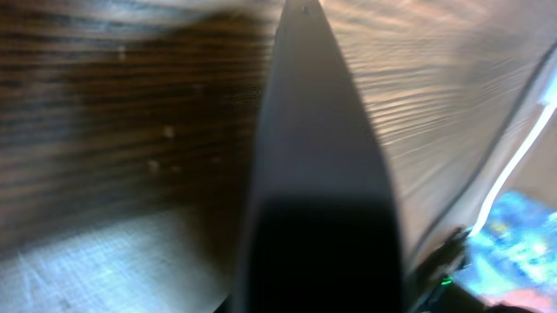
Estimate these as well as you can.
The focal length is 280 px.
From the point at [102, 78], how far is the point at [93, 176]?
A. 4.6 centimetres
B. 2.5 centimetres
B
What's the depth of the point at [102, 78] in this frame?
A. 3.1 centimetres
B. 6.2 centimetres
B
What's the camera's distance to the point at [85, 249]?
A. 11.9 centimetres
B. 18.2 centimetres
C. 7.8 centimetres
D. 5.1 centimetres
C
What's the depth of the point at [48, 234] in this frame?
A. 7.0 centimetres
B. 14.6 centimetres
A
